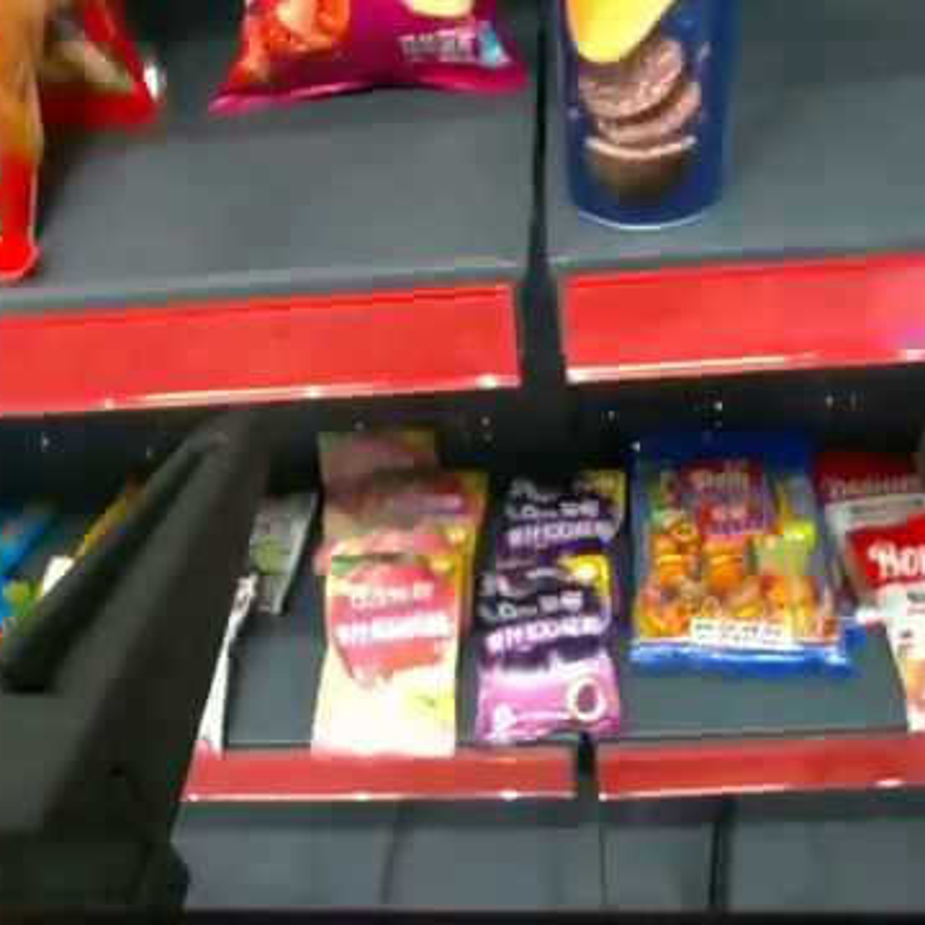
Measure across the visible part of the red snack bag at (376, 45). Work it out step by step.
Actual span ≈ 13.9 cm
Opposite edges: (239, 54), (501, 37)
Apparent span = sqrt((501 - 239)^2 + (54 - 37)^2) = 263 px
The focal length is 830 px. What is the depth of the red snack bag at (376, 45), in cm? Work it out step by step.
Distance from the camera = focal length * actual span / apparent span = 830 * 13.9 / 263 = 43.9 cm
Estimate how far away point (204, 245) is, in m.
0.347
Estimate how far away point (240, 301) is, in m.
0.321
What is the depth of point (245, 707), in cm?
66.6
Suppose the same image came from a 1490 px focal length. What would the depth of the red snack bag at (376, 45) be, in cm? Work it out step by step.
Distance from the camera = focal length * actual span / apparent span = 1490 * 13.9 / 263 = 78.7 cm
